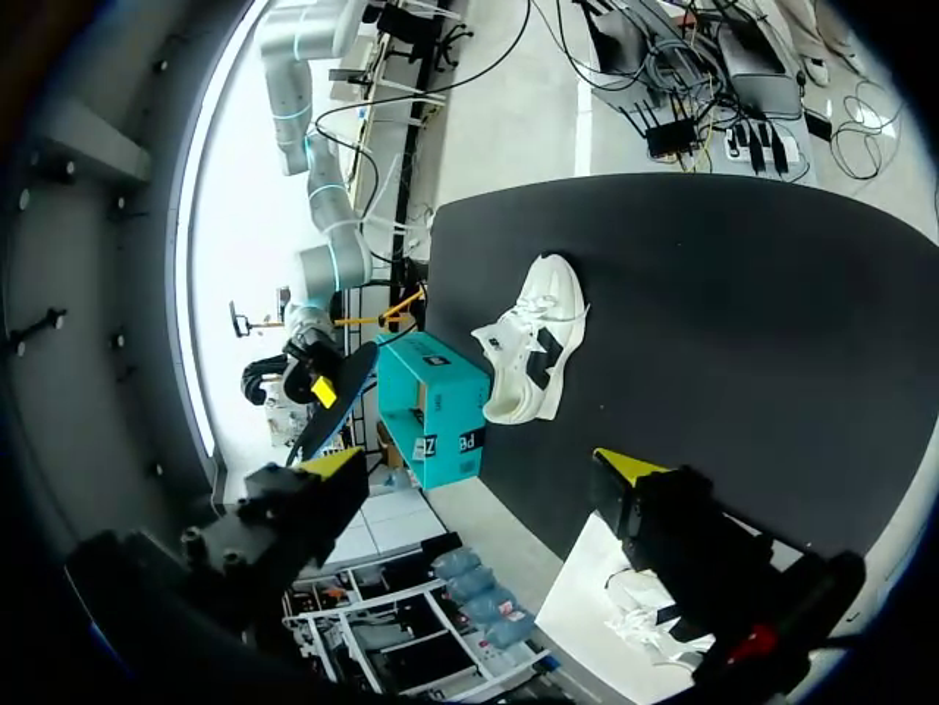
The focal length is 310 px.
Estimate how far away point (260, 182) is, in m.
2.233
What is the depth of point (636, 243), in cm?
36.8
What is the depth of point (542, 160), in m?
1.470
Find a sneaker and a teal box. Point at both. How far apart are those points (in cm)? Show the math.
Sneaker: pixel (533, 338), depth ≈ 45.1 cm
Teal box: pixel (437, 444), depth ≈ 66.1 cm
Gap in the image plane ≈ 28.6 cm
Depth gap = 66.1 - 45.1 = 21.0 cm
Distance = √(gap in the image plane² + depth gap²) = √(28.6² + 21.0²) = 35.5 cm
